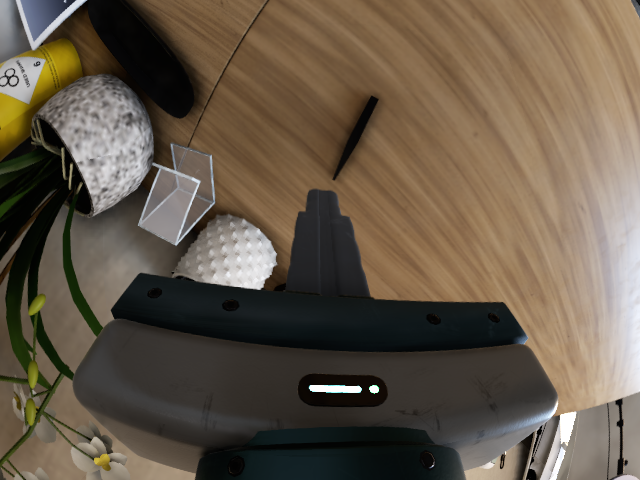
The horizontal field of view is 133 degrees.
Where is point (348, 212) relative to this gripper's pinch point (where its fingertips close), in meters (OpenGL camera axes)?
(0.031, 0.004, -0.099)

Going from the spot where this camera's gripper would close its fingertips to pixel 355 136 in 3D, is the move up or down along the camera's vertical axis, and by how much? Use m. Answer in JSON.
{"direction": "up", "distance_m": 0.066}

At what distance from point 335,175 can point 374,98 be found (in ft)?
0.291

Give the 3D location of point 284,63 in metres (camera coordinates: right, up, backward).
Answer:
(-0.031, 0.156, -0.210)

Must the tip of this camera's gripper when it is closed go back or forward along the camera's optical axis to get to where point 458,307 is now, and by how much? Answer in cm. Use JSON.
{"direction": "back", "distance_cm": 12.6}

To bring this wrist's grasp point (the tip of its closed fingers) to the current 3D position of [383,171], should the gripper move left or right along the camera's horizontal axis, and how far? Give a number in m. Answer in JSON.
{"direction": "right", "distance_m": 0.060}

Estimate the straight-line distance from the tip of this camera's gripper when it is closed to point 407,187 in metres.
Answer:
0.102

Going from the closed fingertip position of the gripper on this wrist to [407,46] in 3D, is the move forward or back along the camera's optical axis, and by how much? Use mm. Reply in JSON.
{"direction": "back", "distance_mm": 38}

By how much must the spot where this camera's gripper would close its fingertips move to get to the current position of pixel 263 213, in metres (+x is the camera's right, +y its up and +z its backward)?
(-0.074, 0.008, -0.147)

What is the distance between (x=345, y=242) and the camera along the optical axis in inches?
5.22

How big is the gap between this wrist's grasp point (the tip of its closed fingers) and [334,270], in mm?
102

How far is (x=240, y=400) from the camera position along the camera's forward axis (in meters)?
0.047

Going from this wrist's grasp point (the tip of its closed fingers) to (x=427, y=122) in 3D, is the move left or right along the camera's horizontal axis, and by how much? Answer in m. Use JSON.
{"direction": "right", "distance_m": 0.090}

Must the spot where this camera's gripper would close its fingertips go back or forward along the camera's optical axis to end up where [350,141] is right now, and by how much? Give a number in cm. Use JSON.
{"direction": "forward", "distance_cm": 3.2}

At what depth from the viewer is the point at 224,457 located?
0.119 ft

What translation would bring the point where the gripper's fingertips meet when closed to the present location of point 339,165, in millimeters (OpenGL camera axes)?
(18, 45, -54)

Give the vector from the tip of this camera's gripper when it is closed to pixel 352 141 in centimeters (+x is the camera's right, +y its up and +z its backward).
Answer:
(2.9, 6.2, -3.1)

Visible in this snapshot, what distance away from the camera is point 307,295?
8.0 cm
